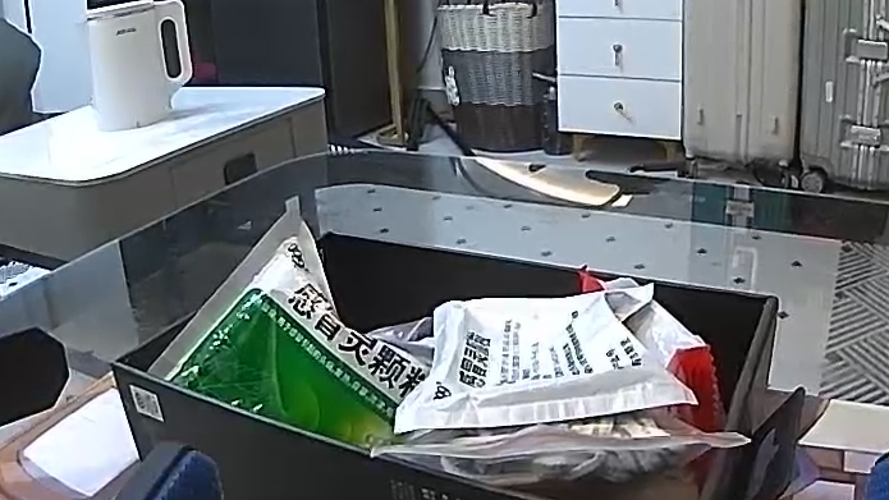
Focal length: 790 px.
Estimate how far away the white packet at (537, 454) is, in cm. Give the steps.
Physical size ≈ 7.1 cm
Edge pixels: (424, 465), (741, 435)
Apparent size = sqrt((741 - 424)^2 + (465 - 435)^2) = 318 px
Depth = focal length * physical size / apparent size = 790 * 7.1 / 318 = 17.6 cm
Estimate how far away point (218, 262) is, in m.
0.483
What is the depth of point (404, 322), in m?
0.301
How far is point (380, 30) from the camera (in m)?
2.437
